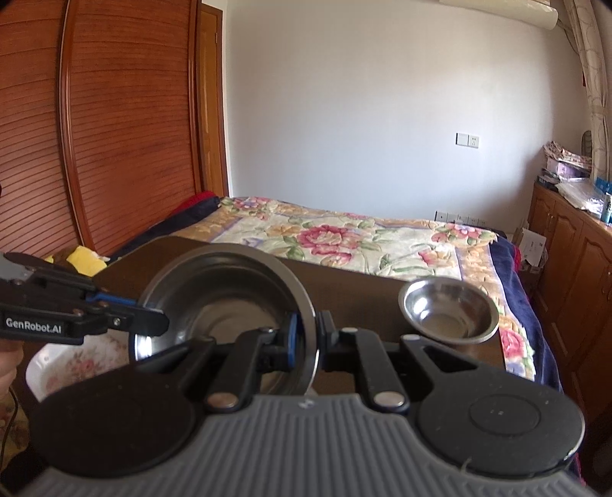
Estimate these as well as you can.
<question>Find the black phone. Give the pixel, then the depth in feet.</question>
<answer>There isn't a black phone in this view.</answer>
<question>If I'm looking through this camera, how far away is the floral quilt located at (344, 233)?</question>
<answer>4.1 feet</answer>
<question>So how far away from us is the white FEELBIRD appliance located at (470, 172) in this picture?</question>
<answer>I don't see a white FEELBIRD appliance.</answer>
